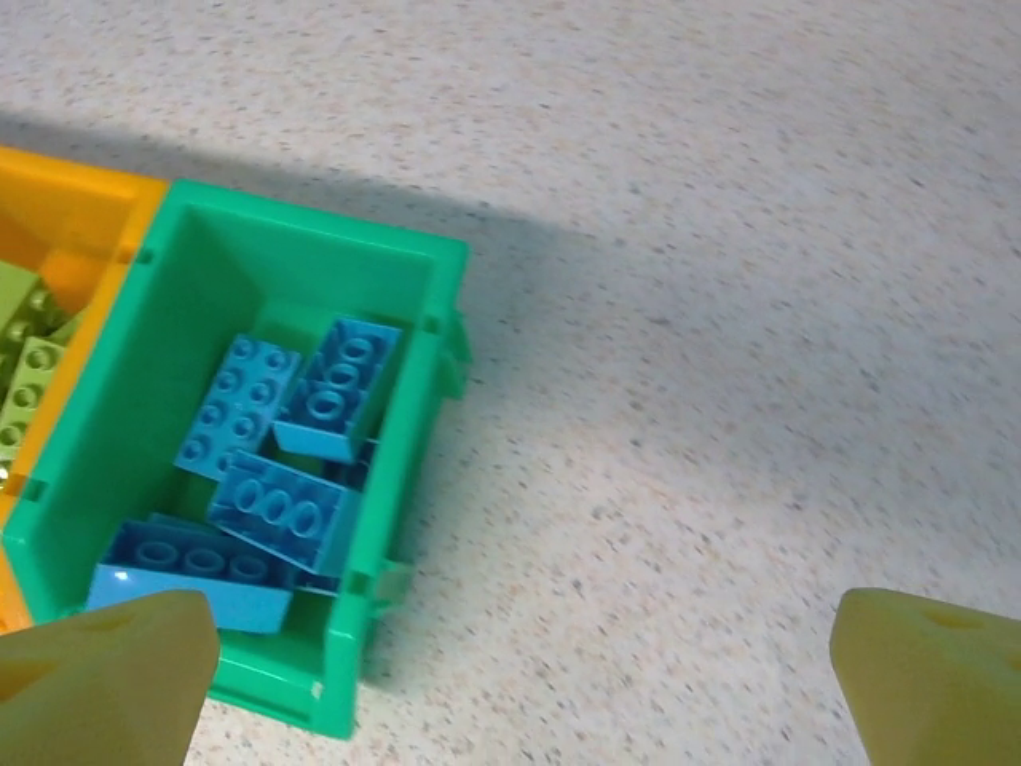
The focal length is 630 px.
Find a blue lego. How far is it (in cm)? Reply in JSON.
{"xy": [246, 394], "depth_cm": 27.0}
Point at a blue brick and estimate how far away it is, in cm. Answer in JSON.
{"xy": [150, 559], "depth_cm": 22.1}
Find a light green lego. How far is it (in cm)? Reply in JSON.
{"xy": [40, 358], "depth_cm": 24.9}
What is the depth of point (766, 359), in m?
0.29
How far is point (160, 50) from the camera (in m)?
0.36
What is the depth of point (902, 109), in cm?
33.4
